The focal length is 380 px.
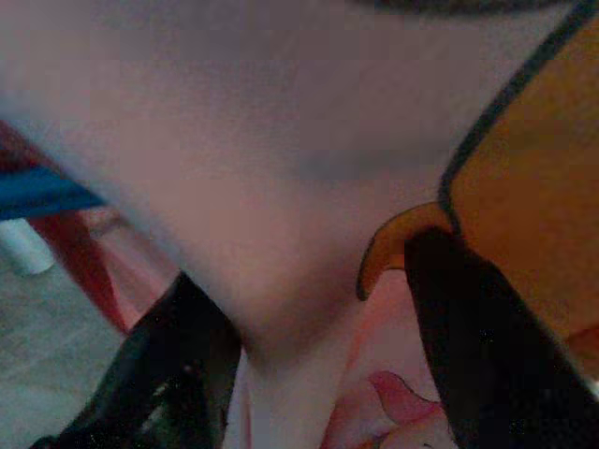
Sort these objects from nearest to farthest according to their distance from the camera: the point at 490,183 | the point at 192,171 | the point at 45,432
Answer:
the point at 192,171 → the point at 490,183 → the point at 45,432

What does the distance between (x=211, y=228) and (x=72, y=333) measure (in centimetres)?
76.7

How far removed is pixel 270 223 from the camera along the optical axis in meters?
0.064

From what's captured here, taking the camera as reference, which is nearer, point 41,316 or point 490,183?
point 490,183

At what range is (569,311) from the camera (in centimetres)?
9.5

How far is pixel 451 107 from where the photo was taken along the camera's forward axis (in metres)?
0.068

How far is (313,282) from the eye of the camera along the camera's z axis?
0.245ft

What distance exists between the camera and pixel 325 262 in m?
0.075

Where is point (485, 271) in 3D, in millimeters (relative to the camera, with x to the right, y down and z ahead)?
(35, 10, 71)

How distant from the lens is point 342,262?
0.079 m

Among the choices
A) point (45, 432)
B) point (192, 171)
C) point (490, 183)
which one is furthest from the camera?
point (45, 432)

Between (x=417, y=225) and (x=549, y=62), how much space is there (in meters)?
0.040

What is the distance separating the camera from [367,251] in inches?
3.33

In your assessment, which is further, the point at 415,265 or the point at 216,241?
the point at 415,265

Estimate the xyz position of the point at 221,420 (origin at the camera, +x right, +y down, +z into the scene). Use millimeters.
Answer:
(-14, 35, 66)

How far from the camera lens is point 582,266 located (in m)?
0.092

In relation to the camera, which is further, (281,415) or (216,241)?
(281,415)

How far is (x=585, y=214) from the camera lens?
0.088 m

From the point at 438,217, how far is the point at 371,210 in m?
0.019

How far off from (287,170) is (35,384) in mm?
777

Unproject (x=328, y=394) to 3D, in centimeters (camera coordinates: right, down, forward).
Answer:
(0.8, 4.8, 10.4)
